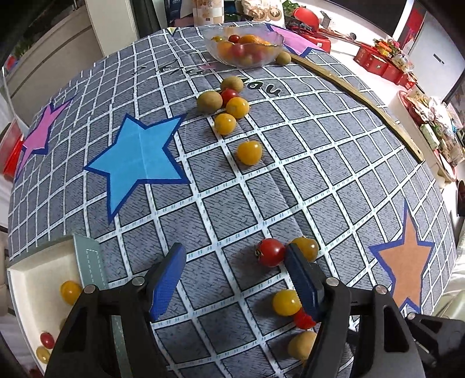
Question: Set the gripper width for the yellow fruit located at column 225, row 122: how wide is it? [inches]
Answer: Best guess: 0.8 inches.

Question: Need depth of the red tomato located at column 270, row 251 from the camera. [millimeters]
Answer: Close to 116 millimeters.

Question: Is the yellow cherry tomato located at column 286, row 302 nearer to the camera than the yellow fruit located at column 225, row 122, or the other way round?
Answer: The yellow cherry tomato, by the look of it.

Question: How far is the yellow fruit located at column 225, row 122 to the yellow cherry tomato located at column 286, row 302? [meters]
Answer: They're about 0.156 meters apart.

